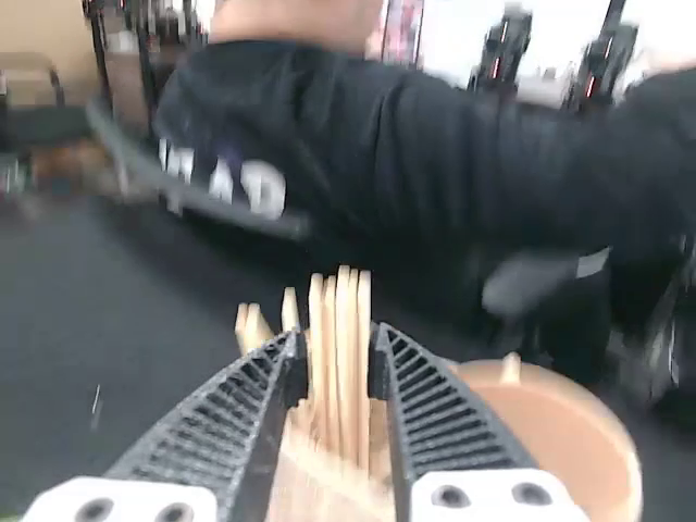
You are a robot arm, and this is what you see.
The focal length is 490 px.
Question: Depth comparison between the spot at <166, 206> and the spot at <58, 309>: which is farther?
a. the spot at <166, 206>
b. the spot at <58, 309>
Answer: a

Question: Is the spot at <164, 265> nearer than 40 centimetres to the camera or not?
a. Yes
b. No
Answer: b

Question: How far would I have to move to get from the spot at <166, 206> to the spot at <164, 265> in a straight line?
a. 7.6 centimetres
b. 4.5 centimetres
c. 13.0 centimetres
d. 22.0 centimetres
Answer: c

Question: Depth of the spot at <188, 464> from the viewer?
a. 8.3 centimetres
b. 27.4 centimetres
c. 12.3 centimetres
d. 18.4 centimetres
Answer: a

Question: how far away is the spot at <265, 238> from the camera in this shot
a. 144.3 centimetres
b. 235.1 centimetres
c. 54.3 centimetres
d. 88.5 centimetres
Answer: c

